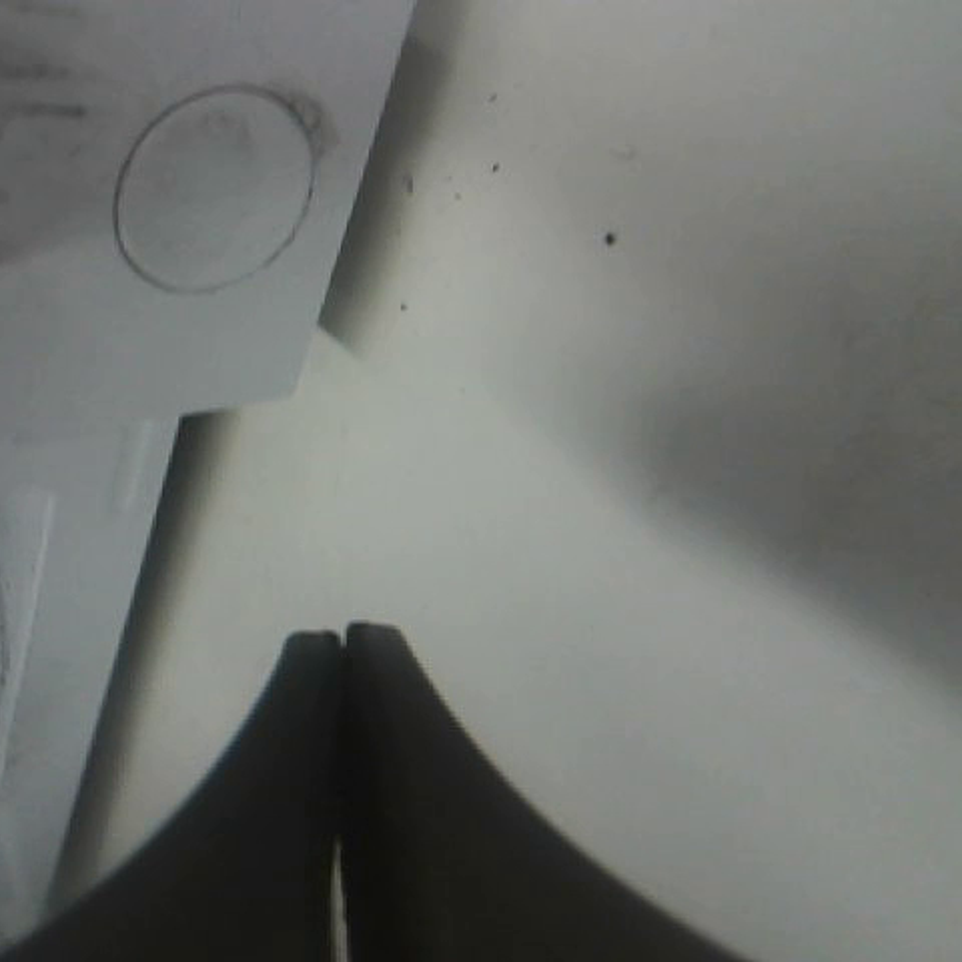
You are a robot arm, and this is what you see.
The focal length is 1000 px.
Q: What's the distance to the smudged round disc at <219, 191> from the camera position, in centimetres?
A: About 15.8 centimetres.
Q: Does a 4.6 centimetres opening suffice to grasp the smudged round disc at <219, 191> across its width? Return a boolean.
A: True
